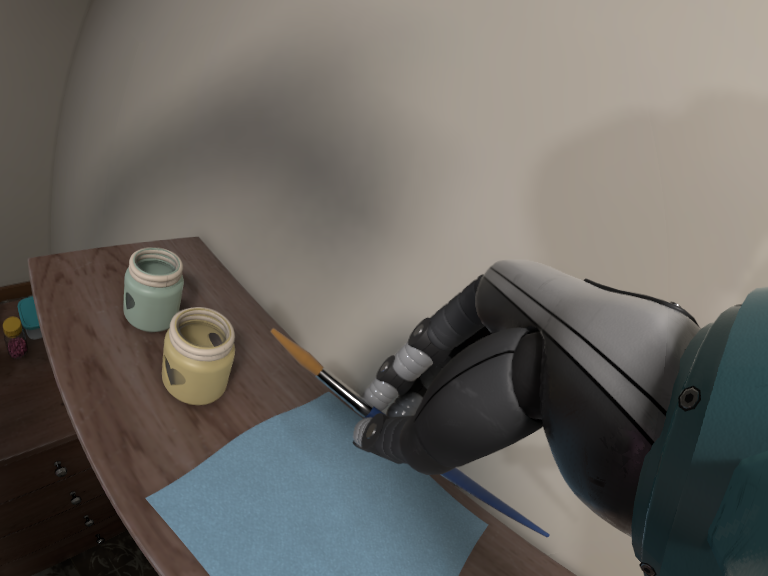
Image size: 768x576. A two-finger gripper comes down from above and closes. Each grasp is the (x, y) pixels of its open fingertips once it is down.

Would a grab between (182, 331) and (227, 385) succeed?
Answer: Yes

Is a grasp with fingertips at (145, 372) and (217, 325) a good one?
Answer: Yes

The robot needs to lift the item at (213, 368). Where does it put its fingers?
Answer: [[150, 348], [244, 368]]

